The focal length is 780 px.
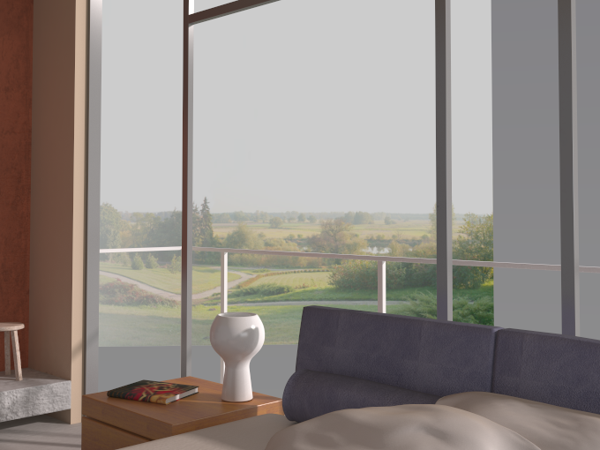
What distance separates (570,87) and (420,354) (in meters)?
1.07

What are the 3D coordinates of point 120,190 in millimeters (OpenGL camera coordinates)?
(-4979, 967, -21552)

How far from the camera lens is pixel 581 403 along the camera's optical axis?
225 centimetres

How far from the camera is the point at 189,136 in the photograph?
4.30 meters

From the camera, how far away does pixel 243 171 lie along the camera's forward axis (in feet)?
71.9

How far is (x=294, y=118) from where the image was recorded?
22.0 meters

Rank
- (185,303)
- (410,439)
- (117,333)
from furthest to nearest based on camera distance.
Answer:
(117,333), (185,303), (410,439)

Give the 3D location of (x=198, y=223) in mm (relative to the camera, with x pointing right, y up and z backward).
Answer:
(-2819, 40, -21787)

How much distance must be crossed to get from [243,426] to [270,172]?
63.4ft

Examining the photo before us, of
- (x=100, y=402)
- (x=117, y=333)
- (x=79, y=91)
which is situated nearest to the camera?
(x=100, y=402)

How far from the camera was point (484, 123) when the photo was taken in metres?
22.6

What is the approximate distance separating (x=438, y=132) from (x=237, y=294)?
19.1 m

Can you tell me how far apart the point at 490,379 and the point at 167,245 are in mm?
19721

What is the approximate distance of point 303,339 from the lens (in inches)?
119

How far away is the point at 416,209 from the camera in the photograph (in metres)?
22.4

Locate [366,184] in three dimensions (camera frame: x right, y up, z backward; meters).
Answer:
(1.89, 1.15, -22.27)

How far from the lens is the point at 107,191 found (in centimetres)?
2152

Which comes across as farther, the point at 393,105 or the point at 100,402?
the point at 393,105

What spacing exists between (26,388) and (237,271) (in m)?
17.2

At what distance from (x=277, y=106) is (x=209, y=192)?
3104 millimetres

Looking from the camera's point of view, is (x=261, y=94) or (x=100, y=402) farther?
(x=261, y=94)

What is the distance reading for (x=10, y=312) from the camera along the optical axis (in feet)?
17.1

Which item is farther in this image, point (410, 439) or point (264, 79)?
point (264, 79)
